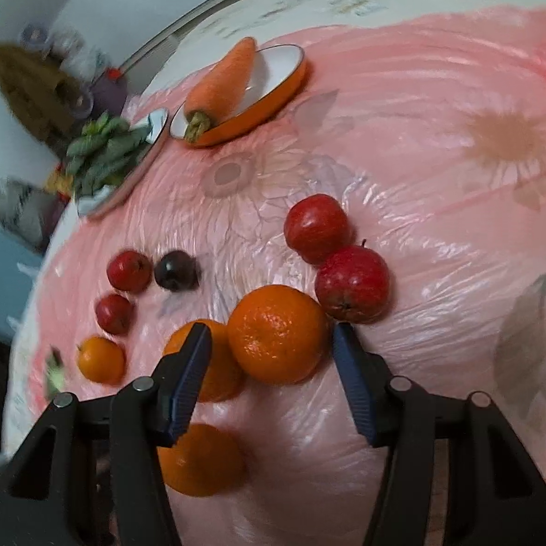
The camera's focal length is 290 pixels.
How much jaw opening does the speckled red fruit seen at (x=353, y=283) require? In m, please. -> ~0.03 meters
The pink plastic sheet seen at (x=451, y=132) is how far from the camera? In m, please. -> ~0.13 meters
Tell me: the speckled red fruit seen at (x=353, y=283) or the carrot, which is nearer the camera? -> the speckled red fruit
